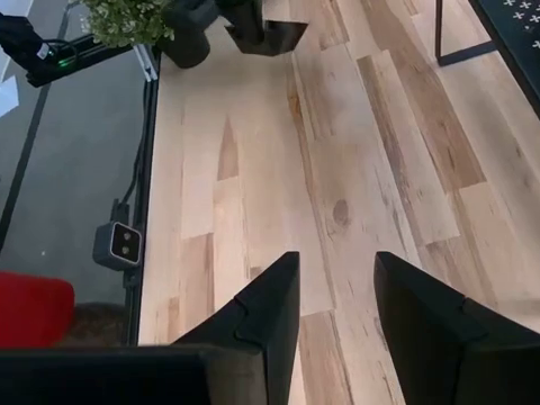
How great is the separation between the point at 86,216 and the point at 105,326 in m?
1.474

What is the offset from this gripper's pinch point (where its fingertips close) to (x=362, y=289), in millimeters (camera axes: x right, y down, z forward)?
(69, 66, 241)

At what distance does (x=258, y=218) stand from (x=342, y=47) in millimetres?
278

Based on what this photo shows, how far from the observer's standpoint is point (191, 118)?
1.826ft

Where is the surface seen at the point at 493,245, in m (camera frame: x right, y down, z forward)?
(0.209, 0.041, 0.320)

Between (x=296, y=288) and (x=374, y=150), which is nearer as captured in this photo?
(x=296, y=288)

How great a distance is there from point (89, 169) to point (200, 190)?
1677mm

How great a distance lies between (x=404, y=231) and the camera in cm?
35.9

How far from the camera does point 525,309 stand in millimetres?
287

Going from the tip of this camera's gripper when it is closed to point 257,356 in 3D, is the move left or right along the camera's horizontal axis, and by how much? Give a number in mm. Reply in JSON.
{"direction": "left", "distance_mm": 24}

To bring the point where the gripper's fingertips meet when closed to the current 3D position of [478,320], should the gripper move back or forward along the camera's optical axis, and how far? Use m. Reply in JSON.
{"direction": "back", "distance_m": 0.046}

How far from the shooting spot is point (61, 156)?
82.48 inches

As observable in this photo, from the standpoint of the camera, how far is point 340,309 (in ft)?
1.143

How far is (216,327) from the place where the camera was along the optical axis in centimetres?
6.4

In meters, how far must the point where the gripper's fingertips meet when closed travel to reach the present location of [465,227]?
0.285

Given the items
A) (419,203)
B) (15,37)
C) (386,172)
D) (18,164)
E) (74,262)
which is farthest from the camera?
(18,164)

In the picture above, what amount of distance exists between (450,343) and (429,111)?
1.337 ft

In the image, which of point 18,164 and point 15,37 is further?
point 18,164

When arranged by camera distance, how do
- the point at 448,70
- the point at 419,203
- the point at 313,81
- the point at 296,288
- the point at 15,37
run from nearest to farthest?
the point at 296,288, the point at 419,203, the point at 448,70, the point at 313,81, the point at 15,37

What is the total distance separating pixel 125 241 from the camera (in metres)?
0.446

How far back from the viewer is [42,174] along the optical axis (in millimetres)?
2115

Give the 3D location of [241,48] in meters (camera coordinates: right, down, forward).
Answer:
(-0.036, -0.202, 0.487)

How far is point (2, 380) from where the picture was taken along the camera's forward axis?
0.126 ft

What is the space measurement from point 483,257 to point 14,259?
2.165m

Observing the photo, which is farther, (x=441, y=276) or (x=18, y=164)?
(x=18, y=164)

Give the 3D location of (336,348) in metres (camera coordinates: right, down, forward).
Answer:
(0.063, 0.135, 0.334)

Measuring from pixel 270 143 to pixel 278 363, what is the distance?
1.386 feet
